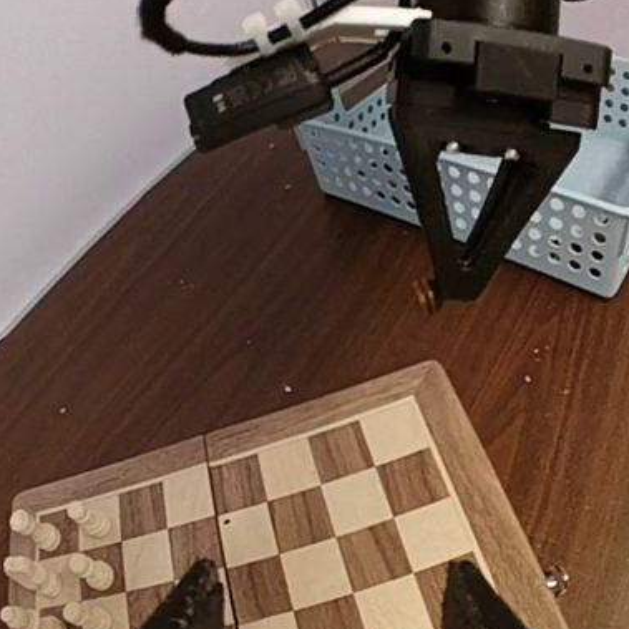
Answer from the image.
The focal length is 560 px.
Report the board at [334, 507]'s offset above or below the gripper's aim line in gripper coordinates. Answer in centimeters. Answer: 12.0 centimeters down
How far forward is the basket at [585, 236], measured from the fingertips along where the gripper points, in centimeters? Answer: 24.2 centimeters
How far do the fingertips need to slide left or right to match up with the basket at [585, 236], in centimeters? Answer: 15.3 centimeters to the right
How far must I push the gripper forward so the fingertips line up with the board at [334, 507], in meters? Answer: 0.139 meters
